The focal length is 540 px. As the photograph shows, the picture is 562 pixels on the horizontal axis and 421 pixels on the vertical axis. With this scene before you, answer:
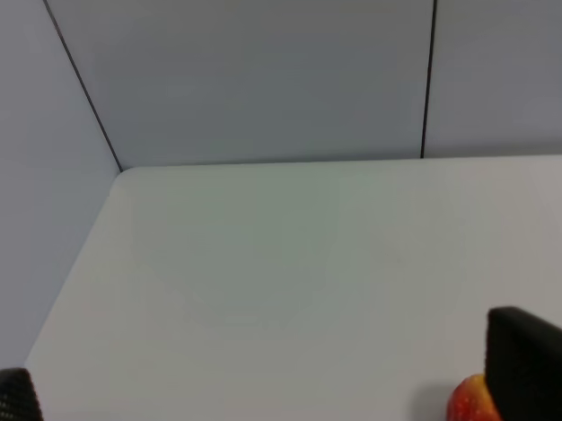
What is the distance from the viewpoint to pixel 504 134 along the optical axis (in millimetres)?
688

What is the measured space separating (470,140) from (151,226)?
1.353 ft

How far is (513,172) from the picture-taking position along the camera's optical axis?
656 mm

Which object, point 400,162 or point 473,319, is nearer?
point 473,319

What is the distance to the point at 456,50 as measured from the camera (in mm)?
615

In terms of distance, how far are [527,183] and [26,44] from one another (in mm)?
570

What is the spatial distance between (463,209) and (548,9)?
0.23m

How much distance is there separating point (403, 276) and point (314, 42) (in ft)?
0.91

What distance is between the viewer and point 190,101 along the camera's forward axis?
2.235 feet

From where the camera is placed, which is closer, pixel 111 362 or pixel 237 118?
pixel 111 362

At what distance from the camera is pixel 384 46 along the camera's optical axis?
616mm

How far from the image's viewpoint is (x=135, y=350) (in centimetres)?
53.3

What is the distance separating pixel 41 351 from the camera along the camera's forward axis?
1.783ft

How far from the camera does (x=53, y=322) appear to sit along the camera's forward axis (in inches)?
22.35

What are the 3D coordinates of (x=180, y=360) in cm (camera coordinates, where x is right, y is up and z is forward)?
(-9.5, -14.2, 52.1)

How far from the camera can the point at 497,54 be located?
2.021ft

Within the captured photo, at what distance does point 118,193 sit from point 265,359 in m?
0.32

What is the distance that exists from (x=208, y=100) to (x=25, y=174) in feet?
0.76

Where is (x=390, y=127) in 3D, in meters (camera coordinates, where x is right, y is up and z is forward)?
(0.137, 0.105, 0.689)

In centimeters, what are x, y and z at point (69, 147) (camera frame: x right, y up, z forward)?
(-24.5, 7.3, 63.7)

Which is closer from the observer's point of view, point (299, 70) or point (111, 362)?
point (111, 362)
